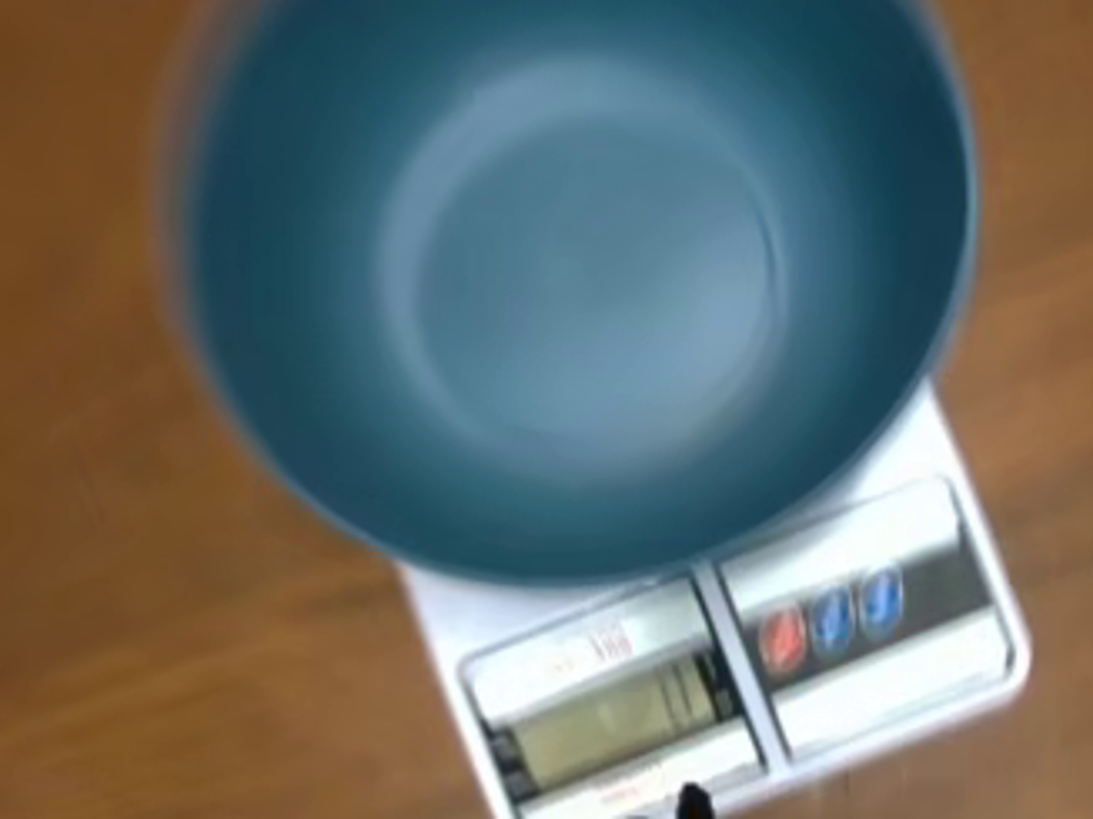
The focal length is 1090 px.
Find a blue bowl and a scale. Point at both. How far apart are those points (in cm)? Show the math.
Blue bowl: at (579, 178), depth ~ 28.8 cm
Scale: at (743, 673), depth ~ 29.1 cm
Gap across the image ~ 13.9 cm
Depth gap = 29.1 - 28.8 = 0.3 cm
Straight-line distance = sqrt(gap across the image**2 + depth gap**2) = sqrt(13.9**2 + 0.3**2) = 13.9 cm
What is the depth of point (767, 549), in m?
0.29
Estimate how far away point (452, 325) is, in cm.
28.2
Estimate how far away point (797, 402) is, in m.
0.27
